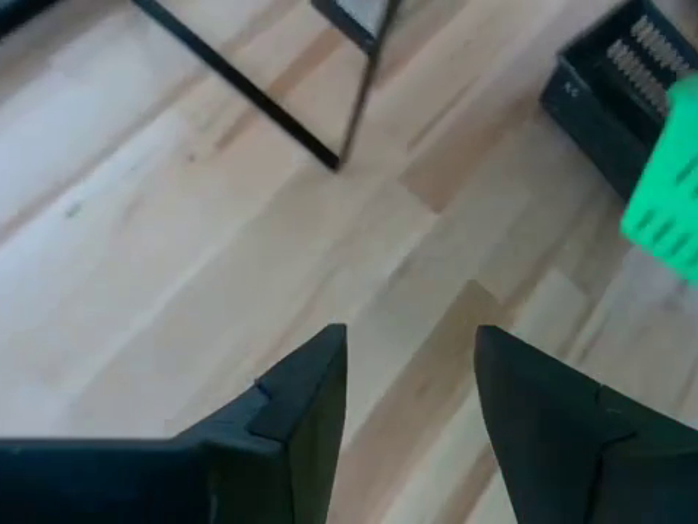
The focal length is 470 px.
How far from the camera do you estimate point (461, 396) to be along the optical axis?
0.302 m

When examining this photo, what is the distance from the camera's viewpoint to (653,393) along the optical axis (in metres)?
0.329

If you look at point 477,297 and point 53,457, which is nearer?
point 53,457

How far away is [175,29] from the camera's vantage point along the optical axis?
0.325 m

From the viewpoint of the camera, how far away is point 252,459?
0.045 m

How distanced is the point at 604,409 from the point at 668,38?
0.404 meters

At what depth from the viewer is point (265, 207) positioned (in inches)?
12.11

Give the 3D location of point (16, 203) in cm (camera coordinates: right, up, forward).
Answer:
(-19.1, 3.4, 28.1)

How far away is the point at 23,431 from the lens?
254 mm

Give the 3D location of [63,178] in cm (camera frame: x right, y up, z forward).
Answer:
(-16.9, 5.0, 28.9)

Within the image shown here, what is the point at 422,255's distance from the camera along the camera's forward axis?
32.0 centimetres

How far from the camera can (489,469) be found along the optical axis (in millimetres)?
294

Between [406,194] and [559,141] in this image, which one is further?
[559,141]

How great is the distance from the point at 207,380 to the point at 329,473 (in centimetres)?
21.0

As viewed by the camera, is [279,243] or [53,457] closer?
[53,457]

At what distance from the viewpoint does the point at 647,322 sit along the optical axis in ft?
1.122

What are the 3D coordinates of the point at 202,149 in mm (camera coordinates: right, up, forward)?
(-93, 73, 309)

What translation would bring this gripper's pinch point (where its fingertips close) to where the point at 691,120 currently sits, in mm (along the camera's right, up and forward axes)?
(101, 69, 46)

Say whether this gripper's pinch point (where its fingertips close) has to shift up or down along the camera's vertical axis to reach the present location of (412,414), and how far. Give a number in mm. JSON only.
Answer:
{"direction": "down", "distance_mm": 76}

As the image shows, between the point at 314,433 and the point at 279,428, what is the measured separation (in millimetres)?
11

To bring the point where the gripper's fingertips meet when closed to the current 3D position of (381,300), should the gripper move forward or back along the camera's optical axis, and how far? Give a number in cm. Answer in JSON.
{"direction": "forward", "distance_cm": 19.9}

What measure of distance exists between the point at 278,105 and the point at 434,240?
0.141 meters

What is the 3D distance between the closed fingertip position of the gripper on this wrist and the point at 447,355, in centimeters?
20.8

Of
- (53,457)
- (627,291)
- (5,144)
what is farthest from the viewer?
(627,291)

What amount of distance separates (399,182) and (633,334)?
20.8 cm

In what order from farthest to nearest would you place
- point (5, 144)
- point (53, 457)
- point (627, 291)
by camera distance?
point (627, 291)
point (5, 144)
point (53, 457)

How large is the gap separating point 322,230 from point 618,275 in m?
0.229
